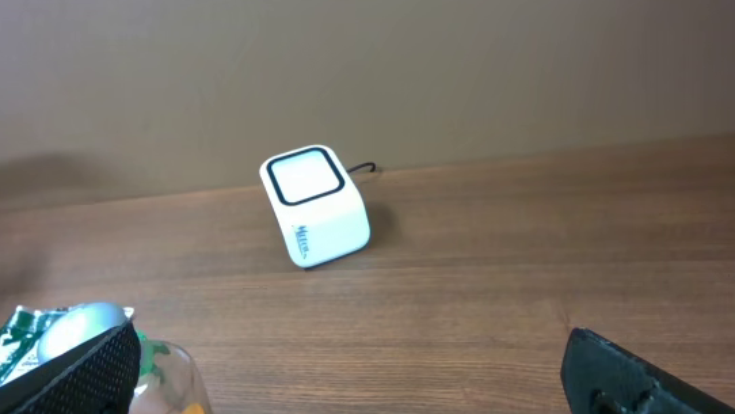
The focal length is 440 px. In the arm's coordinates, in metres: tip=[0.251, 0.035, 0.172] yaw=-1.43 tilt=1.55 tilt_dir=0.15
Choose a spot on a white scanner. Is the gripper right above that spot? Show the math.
White scanner: pixel (315, 205)
Going straight down, the gripper lands: below the image
Error right in the image ~ -0.065 m
Error up in the image ~ 0.327 m
Image right, in the arm's axes = (cos(yaw), sin(yaw)) = (cos(-1.43), sin(-1.43)) = (0.140, -0.990)
Image up, in the arm's axes = (-sin(yaw), cos(yaw)) = (0.990, 0.140)
Move = error right * image right + error up * image up = -0.065 * (0.140, -0.990) + 0.327 * (0.990, 0.140) = (0.315, 0.110) m
Goal = tip + move = (0.251, 0.035) + (0.315, 0.110) = (0.566, 0.145) m
Length of the move = sqrt(0.315**2 + 0.110**2) = 0.334 m
Lined up (within 0.02 m)? 0.334 >= 0.02, so no
